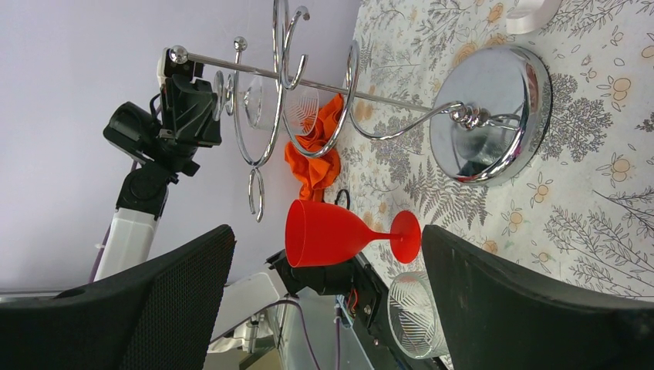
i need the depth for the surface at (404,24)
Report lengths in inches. 21 inches
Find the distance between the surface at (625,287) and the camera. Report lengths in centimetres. 23 centimetres
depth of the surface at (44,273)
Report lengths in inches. 29 inches
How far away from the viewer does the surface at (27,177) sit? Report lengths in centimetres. 67 centimetres
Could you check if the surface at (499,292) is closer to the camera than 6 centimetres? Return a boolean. false
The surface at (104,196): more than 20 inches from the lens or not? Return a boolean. true
